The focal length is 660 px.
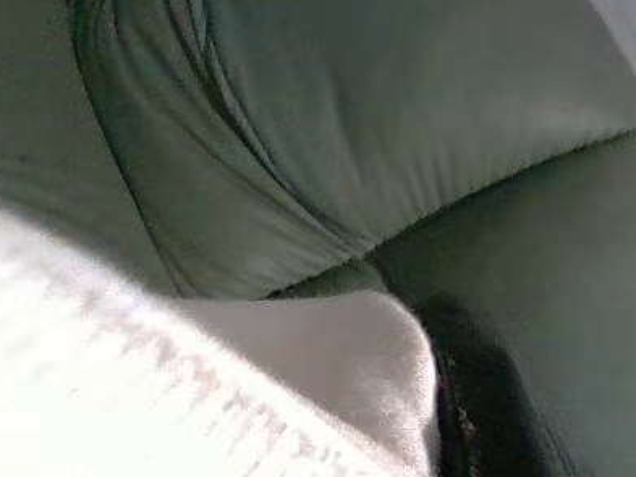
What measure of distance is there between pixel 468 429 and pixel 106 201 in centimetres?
72.4

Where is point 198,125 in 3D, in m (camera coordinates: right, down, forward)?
(-0.137, -0.130, 0.771)

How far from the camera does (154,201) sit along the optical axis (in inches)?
30.25

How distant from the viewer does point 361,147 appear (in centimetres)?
73.7

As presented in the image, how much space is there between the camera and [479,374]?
68 mm

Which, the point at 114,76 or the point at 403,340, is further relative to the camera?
the point at 114,76

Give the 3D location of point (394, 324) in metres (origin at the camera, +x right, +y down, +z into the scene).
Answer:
(0.009, 0.010, 0.078)

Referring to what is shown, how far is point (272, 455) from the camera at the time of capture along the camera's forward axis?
2.37 inches

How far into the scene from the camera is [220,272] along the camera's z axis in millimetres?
764

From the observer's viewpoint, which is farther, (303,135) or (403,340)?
(303,135)

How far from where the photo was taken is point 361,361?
2.82 inches

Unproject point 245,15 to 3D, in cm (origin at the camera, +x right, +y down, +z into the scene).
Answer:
(-8.3, -25.8, 77.5)

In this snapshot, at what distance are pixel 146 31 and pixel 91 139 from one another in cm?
14.6

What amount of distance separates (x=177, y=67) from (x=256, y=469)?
2.532 ft

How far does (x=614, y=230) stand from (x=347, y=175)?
0.294m

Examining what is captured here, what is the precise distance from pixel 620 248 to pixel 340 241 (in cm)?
31.0

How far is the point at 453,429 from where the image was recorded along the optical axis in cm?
6.4

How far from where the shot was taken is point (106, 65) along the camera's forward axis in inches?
31.43

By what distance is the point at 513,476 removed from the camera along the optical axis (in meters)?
0.058

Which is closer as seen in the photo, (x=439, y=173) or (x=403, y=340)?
(x=403, y=340)

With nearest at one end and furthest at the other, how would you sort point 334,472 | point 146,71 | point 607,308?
point 334,472
point 607,308
point 146,71

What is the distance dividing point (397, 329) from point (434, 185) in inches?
26.71

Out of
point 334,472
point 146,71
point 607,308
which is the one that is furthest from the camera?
point 146,71
